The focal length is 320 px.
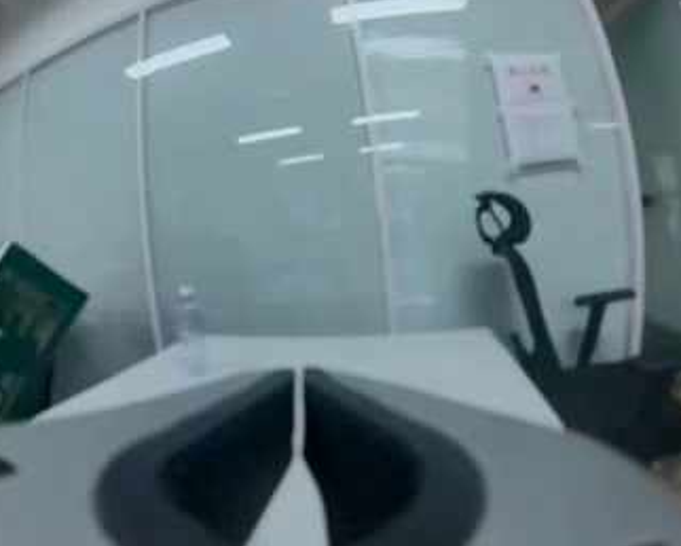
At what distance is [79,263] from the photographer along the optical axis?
1.428m

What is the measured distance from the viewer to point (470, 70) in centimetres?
109.0

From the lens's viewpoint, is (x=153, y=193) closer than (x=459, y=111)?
No

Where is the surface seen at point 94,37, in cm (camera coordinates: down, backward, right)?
(-137.1, -121.3, -145.2)

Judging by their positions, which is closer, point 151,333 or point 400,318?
point 400,318

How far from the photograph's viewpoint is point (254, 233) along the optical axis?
4.220ft

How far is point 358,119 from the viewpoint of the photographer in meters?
1.168

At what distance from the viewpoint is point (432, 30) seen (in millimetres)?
1074

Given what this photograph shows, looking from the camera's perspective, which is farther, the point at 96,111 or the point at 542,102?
the point at 96,111

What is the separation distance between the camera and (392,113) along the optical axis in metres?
1.152

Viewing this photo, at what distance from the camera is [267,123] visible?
3.961 ft

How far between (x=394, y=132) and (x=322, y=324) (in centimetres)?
82.7

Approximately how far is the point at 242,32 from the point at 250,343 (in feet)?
4.421

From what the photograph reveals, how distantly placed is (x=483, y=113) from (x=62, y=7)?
275.1 cm

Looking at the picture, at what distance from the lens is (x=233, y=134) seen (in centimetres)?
123.0

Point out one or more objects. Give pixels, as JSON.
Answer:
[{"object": "clear bottle", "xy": [189, 339]}]

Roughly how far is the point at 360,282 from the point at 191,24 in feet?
4.918

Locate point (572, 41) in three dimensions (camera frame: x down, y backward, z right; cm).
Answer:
(-93.9, -101.2, 104.9)
